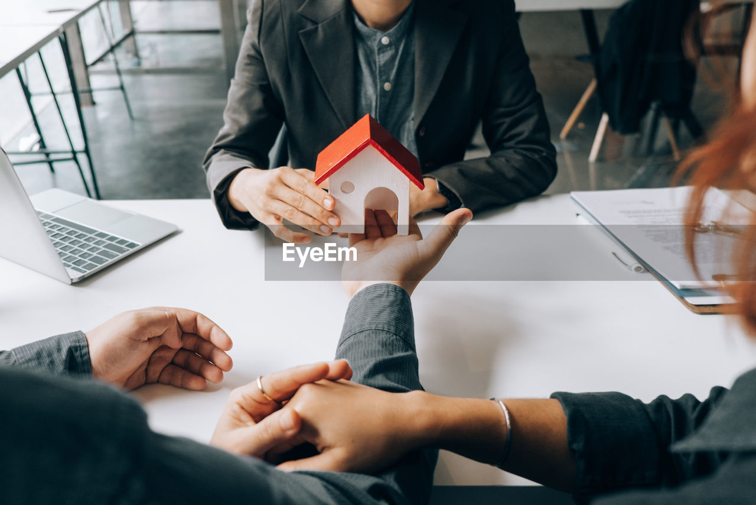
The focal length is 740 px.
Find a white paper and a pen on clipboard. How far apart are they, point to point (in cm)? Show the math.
White paper: pixel (667, 230), depth ~ 93.4 cm
Pen on clipboard: pixel (620, 254), depth ~ 91.5 cm
Gap across the image ~ 7.2 cm
Depth gap = 93.4 - 91.5 = 1.9 cm
Straight-line distance = sqrt(gap across the image**2 + depth gap**2) = sqrt(7.2**2 + 1.9**2) = 7.4 cm
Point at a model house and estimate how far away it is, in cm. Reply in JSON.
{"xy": [368, 175], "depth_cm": 82.5}
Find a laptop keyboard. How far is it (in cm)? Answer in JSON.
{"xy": [83, 243], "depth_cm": 91.7}
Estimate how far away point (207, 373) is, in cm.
72.9
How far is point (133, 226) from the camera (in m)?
0.96
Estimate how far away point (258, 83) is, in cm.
110.3
